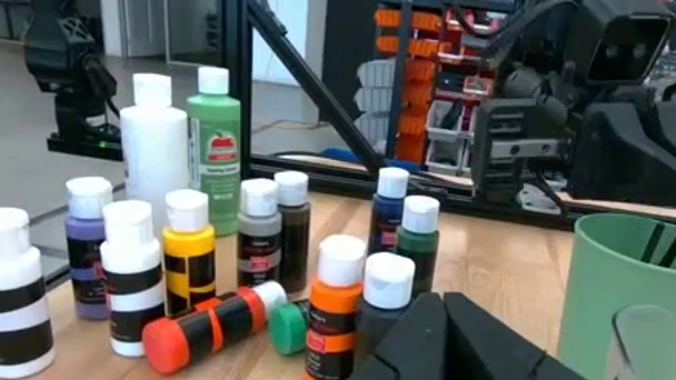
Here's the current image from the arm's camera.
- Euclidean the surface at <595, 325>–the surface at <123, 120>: 36.0 cm
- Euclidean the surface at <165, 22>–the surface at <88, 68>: 390.3 cm
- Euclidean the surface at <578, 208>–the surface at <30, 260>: 56.3 cm
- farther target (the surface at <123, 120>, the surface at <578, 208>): The surface at <578, 208>
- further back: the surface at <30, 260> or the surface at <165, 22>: The surface at <165, 22>
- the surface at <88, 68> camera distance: 72.8 cm
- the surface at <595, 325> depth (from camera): 25.8 cm
